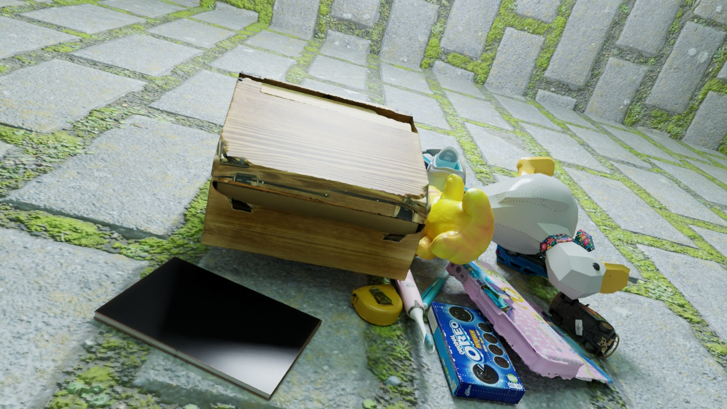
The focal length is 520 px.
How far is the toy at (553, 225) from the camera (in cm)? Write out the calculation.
Edges: (520, 159), (613, 293)
True span ≈ 25.8 cm
Apparent span = sqrt((613 - 520)^2 + (293 - 159)^2) = 163 px
Depth = focal length * true span / apparent span = 520 * 25.8 / 163 = 82.3 cm
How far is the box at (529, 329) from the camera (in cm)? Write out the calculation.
Edges: (450, 262), (578, 379)
True span ≈ 24.3 cm
Apparent span = sqrt((578 - 450)^2 + (379 - 262)^2) = 173 px
Depth = focal length * true span / apparent span = 520 * 24.3 / 173 = 73.0 cm
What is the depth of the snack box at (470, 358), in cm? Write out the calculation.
Edges: (433, 301), (517, 402)
True span ≈ 16.4 cm
Apparent span = sqrt((517 - 433)^2 + (402 - 301)^2) = 131 px
Depth = focal length * true span / apparent span = 520 * 16.4 / 131 = 65.1 cm
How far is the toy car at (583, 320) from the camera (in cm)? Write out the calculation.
Edges: (553, 297), (615, 350)
True span ≈ 12.0 cm
Apparent span = sqrt((615 - 553)^2 + (350 - 297)^2) = 82 px
Depth = focal length * true span / apparent span = 520 * 12.0 / 82 = 76.1 cm
